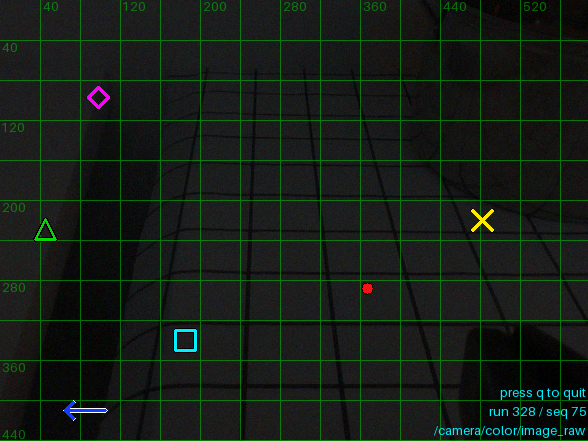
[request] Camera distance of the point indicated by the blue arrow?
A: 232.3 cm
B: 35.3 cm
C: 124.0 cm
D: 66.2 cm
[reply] D: 66.2 cm
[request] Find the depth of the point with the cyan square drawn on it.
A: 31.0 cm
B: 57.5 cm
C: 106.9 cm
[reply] A: 31.0 cm
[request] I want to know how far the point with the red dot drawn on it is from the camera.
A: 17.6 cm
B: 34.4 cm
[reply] B: 34.4 cm
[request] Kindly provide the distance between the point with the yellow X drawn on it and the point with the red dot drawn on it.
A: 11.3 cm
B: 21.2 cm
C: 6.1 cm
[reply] A: 11.3 cm
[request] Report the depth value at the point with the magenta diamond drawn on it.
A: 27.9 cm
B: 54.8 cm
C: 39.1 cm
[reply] B: 54.8 cm
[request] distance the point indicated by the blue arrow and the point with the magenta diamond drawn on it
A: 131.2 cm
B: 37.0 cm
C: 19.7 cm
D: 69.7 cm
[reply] B: 37.0 cm
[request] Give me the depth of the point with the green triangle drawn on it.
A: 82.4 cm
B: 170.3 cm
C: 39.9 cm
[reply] C: 39.9 cm
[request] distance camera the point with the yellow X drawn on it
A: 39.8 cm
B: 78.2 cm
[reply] A: 39.8 cm
